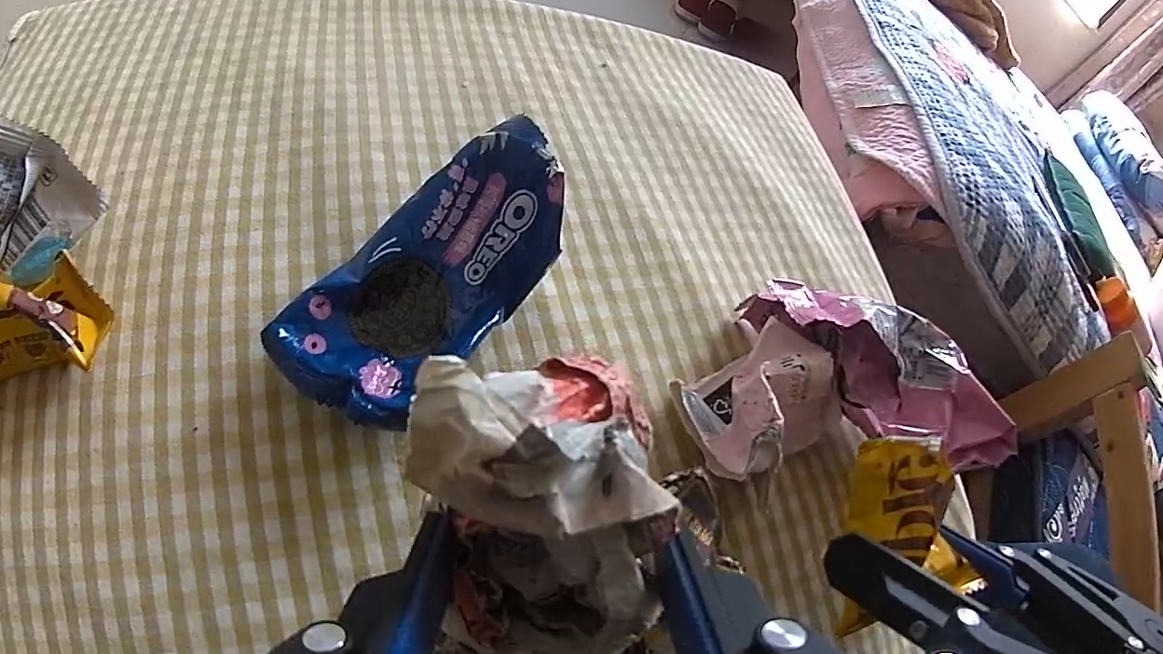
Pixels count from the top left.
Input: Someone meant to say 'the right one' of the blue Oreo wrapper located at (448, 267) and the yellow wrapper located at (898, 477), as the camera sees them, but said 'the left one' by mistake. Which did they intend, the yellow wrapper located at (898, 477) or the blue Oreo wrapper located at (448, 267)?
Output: The yellow wrapper
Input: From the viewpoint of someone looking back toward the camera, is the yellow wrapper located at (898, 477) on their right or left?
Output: Left
